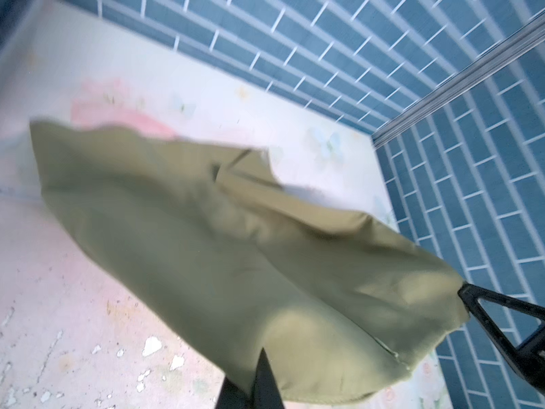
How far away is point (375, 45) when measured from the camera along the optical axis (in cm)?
55.0

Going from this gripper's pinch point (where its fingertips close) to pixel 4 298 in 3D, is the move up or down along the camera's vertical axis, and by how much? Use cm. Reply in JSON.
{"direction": "down", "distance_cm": 2.4}

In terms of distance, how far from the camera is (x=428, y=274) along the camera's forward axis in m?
0.248

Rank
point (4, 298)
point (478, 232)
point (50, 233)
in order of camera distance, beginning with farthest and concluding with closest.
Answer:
point (478, 232), point (50, 233), point (4, 298)

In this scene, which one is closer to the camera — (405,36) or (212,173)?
(212,173)

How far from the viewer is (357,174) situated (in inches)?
25.57

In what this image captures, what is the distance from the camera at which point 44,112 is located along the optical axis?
25.4cm

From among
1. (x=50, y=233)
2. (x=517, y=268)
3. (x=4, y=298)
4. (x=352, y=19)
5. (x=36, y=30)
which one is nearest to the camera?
(x=4, y=298)

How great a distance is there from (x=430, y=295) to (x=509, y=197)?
0.480 m

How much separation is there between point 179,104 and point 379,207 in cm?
55.2

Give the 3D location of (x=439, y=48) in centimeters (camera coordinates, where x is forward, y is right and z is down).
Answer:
(59.2, 37.2, -32.7)

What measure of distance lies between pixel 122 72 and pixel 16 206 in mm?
226

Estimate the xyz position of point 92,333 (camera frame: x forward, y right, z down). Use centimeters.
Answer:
(21.2, -18.9, 12.6)

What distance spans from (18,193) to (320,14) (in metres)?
0.535

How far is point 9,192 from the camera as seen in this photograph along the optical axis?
21.1cm

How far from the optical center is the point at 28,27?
10.87 inches

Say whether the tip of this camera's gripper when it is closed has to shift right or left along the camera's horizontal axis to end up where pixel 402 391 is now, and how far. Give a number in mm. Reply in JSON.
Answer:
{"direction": "right", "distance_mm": 267}

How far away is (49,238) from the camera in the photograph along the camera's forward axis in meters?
0.217

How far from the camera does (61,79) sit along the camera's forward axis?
0.913ft

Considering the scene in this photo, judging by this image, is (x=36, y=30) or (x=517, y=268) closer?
(x=36, y=30)

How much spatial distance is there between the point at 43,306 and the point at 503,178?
2.711 feet

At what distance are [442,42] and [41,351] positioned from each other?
2.779ft

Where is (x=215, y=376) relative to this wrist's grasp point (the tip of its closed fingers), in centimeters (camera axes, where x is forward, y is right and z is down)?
(17.8, -6.1, 14.4)

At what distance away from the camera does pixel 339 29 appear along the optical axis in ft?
1.634

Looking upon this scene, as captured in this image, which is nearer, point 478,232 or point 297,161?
point 297,161

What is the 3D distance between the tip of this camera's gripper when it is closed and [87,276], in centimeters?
23.7

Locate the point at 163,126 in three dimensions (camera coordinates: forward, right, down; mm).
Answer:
(345, -170, -112)
